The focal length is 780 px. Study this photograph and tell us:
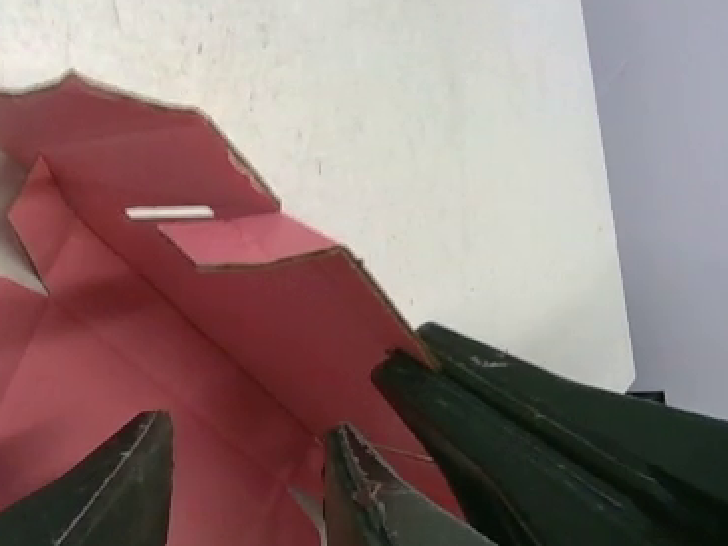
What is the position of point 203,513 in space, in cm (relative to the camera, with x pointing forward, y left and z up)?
(23.3, 5.0, -7.5)

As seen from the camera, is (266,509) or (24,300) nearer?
(24,300)

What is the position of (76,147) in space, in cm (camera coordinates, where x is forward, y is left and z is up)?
(17.4, 6.5, 2.8)

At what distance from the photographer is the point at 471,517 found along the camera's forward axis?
0.582ft

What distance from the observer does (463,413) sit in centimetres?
16.9

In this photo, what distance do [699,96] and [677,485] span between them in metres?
0.60

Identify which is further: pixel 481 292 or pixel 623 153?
pixel 623 153

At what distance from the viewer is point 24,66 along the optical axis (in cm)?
19.9

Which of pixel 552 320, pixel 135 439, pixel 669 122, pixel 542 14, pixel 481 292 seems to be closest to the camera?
pixel 135 439

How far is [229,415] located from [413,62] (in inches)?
8.42

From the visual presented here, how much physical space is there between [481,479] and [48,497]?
0.316 ft

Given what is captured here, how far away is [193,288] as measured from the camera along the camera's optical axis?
0.21 m

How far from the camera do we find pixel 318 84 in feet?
1.04

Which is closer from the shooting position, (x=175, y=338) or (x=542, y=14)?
(x=175, y=338)

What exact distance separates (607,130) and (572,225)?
175 millimetres

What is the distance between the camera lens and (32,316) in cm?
19.1

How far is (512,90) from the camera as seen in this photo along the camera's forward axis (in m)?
0.50

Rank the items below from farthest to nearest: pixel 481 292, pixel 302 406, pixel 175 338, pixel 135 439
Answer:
1. pixel 481 292
2. pixel 302 406
3. pixel 175 338
4. pixel 135 439

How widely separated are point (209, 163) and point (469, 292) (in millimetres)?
272

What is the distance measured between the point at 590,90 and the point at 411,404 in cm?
51.5

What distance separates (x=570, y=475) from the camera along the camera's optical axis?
150 millimetres

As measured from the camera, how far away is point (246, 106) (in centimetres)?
27.7

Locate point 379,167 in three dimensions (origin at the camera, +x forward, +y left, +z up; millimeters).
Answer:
(351, -6, 45)
